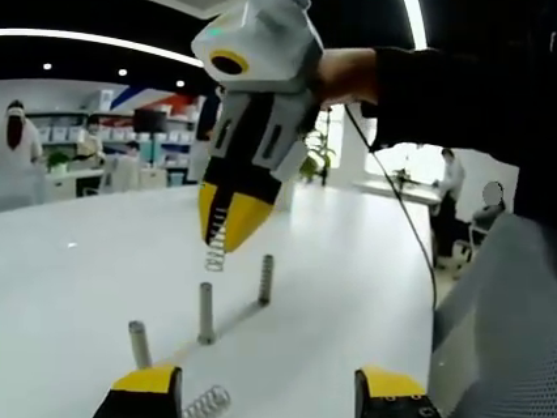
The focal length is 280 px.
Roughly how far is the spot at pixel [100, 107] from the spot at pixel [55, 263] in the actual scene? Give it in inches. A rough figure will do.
195
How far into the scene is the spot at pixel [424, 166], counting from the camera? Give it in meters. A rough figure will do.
3.54
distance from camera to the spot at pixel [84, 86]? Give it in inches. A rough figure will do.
143
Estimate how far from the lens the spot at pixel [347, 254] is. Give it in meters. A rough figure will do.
0.54
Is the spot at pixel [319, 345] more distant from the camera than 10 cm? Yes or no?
yes
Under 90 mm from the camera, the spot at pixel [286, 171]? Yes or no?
no
